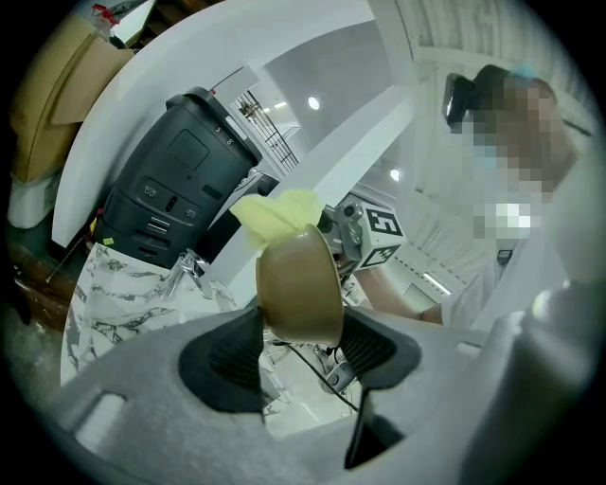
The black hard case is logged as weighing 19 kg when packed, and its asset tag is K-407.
### How far does the camera sit from the spot at [179, 185] in mm? Just the number.
507

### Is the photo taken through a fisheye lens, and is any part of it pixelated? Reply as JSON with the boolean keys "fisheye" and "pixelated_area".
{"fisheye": true, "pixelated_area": true}

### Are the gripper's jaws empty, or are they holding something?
The jaws are holding a brown bowl.

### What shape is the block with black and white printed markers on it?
Like a cube

### is the bowl at [298, 285] further away than 40 millimetres from cam
Return a boolean.
True

### Distance of the spot at pixel [219, 208] from camera < 500 millimetres? Return a boolean.
False

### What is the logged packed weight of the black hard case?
19 kg

### How far do you reckon the spot at pixel [294, 154] is from the spot at [179, 185] in mm? Just the number.
6292

